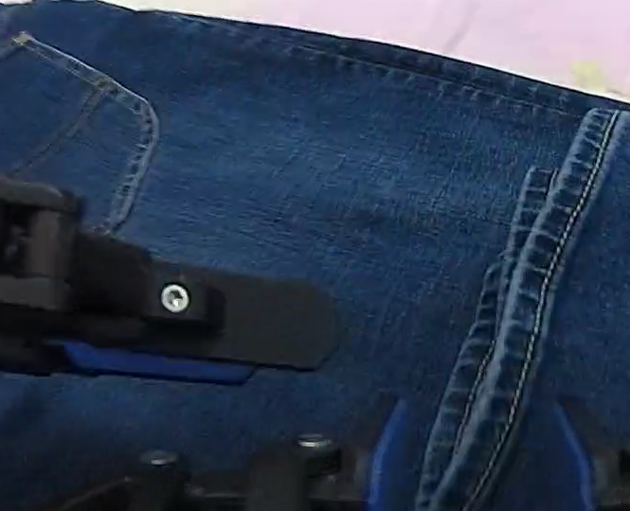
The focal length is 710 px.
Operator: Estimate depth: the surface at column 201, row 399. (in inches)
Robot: 7.7 in
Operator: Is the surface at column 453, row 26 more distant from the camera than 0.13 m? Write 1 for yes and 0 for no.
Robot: 1
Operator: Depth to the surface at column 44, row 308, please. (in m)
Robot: 0.120 m
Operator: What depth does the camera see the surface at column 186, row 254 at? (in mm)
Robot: 258 mm
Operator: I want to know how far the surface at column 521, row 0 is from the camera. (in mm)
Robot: 293 mm
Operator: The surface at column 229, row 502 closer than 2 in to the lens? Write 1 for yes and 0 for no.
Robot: 0
